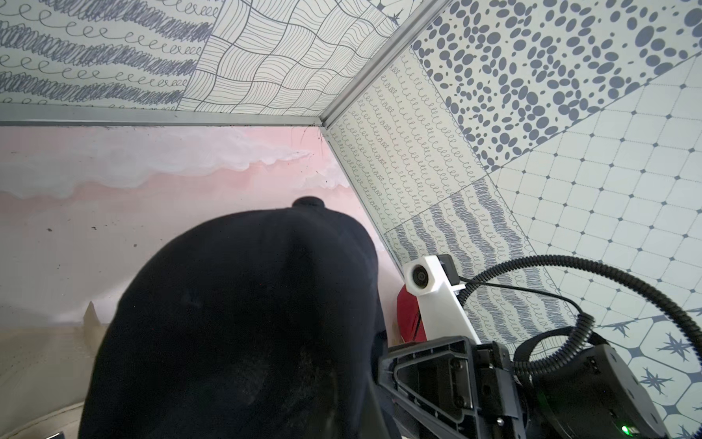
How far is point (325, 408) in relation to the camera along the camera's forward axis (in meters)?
0.068

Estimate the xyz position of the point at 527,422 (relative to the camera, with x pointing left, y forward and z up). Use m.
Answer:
(-0.140, 0.217, -0.151)

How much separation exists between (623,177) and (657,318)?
251 millimetres

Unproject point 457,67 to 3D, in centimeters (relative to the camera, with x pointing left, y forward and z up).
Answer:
(-22.5, 56.3, 30.1)

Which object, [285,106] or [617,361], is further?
[285,106]

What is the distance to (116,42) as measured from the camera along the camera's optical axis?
281 mm

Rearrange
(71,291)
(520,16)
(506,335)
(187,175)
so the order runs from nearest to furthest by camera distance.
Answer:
1. (71,291)
2. (187,175)
3. (520,16)
4. (506,335)

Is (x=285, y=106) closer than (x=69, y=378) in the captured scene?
No

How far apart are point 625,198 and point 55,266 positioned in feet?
2.600

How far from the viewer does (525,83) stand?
50.9 cm

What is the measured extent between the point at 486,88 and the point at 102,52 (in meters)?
0.613

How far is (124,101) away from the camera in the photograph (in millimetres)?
350

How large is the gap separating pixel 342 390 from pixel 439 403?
0.160 m

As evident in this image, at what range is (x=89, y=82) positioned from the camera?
0.301 m

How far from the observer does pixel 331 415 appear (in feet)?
0.216

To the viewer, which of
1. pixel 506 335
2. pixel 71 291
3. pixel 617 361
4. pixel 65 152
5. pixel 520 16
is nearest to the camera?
pixel 617 361

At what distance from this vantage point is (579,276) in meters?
0.539

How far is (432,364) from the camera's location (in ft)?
0.691

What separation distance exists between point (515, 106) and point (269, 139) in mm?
489

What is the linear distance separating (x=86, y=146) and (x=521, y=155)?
0.691m

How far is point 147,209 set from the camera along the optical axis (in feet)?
1.024

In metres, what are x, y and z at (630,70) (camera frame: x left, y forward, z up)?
(-0.450, 0.434, 0.225)

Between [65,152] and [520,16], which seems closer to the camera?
[65,152]
